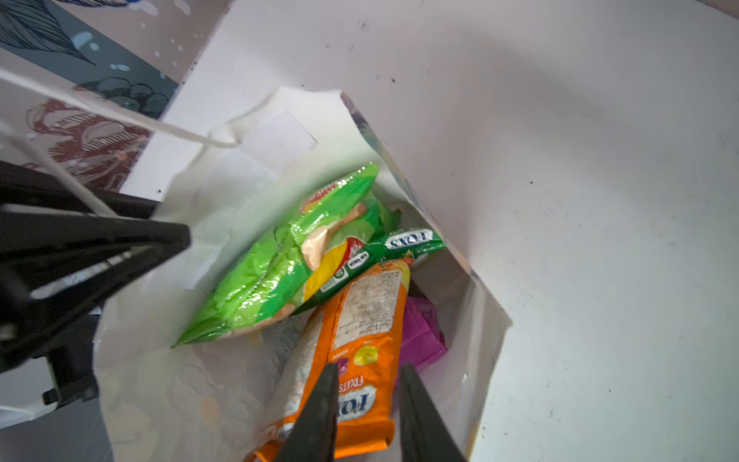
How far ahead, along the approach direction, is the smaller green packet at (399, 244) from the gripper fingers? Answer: About 128 mm.
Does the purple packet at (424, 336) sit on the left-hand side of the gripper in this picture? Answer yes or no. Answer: No.
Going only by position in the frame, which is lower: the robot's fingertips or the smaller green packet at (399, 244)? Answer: The robot's fingertips.
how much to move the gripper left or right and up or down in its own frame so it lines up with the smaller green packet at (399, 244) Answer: 26 mm right, then 21 mm down.
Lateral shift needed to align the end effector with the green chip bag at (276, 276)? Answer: 63 mm left.
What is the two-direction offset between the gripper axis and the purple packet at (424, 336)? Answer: 44 mm right, then 75 mm down.
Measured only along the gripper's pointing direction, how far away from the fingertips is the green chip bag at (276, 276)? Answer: About 81 mm.
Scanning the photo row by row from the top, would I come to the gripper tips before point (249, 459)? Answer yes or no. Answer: Yes.
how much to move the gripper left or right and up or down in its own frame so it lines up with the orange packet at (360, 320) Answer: 6 mm left, then 46 mm down.
